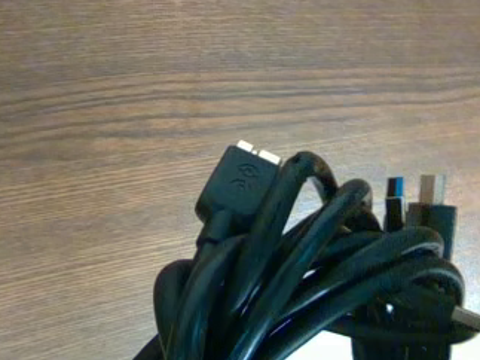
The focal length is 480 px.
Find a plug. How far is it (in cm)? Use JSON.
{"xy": [241, 179], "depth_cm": 10.4}
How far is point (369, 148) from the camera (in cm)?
36.9
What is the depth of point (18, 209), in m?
0.273
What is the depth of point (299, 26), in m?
0.333
